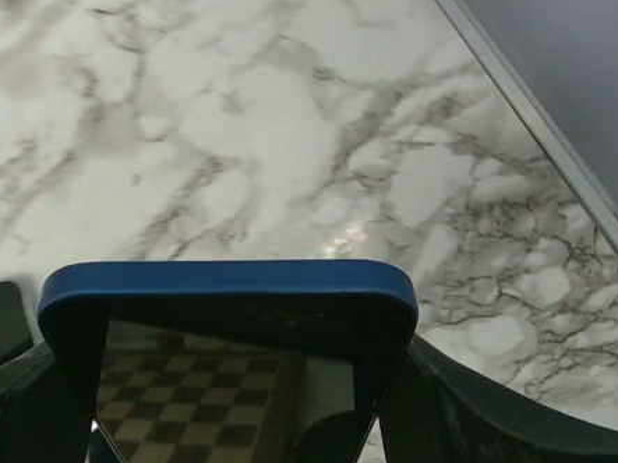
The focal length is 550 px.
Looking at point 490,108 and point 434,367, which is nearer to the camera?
point 434,367

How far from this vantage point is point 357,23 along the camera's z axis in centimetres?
35.9

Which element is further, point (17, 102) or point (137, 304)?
point (17, 102)

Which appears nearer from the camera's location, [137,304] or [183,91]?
[137,304]

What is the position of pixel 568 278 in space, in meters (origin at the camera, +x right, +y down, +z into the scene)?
(0.157, 0.029, 0.345)

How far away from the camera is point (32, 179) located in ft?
1.137

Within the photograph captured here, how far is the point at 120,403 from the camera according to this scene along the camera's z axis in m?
0.118

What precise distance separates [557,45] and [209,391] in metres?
0.320

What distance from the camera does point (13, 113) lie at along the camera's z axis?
13.81 inches

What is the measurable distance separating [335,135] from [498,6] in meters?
0.131

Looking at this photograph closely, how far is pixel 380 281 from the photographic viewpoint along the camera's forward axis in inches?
4.00

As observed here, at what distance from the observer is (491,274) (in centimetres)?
34.4

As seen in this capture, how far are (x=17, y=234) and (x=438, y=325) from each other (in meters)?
0.275

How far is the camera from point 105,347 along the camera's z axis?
0.336ft

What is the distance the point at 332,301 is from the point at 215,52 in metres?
0.294

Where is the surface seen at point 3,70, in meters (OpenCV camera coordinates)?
(-0.205, -0.109, 0.354)

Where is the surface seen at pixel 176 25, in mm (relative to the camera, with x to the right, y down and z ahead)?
(-87, -135, 358)

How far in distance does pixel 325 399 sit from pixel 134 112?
0.926 feet

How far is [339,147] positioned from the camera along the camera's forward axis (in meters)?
0.351

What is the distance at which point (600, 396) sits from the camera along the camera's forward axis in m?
0.338

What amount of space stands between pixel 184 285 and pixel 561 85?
333 mm
